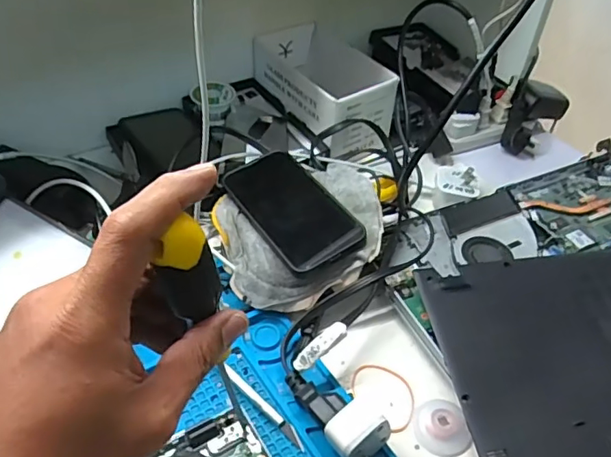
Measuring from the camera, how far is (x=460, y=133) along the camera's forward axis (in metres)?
0.653

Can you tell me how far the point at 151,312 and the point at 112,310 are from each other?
0.071 meters

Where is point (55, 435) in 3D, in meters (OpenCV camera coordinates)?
(-0.095, 0.079, 0.203)

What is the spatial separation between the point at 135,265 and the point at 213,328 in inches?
2.46

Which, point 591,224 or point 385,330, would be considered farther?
point 591,224

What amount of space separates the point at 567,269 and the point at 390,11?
44.9 centimetres

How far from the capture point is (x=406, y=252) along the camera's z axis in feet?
1.691

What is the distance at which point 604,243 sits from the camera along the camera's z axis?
1.736ft

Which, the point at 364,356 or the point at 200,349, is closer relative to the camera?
the point at 200,349

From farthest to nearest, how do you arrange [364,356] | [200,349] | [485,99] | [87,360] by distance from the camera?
[485,99], [364,356], [200,349], [87,360]

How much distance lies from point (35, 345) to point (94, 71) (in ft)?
1.564

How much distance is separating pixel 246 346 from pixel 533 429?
0.227 metres

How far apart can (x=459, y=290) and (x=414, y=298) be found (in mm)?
39

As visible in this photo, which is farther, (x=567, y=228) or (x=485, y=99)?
(x=485, y=99)

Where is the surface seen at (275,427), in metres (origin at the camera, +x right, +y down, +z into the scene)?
(-0.023, 0.150, 0.397)

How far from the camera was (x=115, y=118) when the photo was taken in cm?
62.5

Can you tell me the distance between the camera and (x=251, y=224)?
19.13 inches

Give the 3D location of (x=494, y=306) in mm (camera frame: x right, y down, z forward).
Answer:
(157, 64, 439)

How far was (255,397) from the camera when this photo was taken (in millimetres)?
408

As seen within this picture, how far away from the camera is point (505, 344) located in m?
0.415

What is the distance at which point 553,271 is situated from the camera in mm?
469

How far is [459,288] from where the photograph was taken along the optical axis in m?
0.451

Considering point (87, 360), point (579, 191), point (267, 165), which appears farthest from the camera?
point (579, 191)
